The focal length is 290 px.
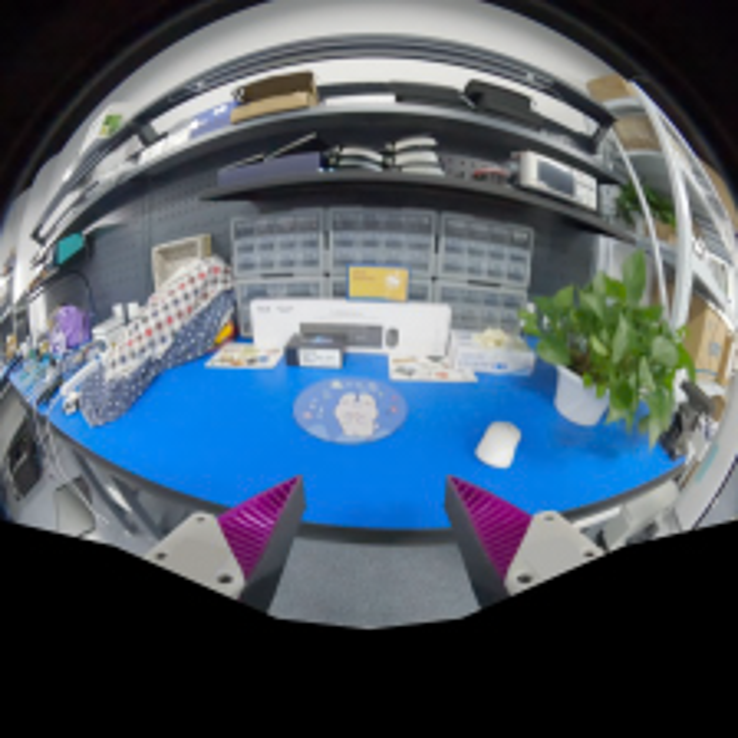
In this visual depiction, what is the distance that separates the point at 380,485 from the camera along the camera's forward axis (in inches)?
15.00

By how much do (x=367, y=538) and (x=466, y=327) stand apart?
638mm

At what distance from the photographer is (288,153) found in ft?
1.83

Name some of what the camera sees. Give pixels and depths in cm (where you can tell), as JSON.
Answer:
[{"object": "leafy plant", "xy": [617, 331]}, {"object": "blue desk mat", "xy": [265, 429], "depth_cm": 47.9}, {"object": "white mouse", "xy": [499, 443], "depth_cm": 41.6}, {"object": "round glass dish", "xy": [347, 406]}]

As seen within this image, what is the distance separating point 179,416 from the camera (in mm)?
489

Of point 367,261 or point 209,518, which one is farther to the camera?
point 367,261

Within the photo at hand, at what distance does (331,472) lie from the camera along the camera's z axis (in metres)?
0.40

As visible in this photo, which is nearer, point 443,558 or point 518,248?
point 518,248

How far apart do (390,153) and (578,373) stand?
26.64 inches

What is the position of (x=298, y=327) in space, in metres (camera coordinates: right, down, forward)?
(-0.191, -0.107, 0.748)

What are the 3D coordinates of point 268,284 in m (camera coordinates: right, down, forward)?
(-0.289, -0.237, 0.766)

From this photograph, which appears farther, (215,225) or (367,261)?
(215,225)

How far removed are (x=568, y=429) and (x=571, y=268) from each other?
2.200ft

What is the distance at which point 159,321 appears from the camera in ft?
2.03

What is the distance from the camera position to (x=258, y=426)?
0.49 m

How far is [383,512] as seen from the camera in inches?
13.38

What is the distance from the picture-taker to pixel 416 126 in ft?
2.02

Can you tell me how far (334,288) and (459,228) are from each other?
37.2cm
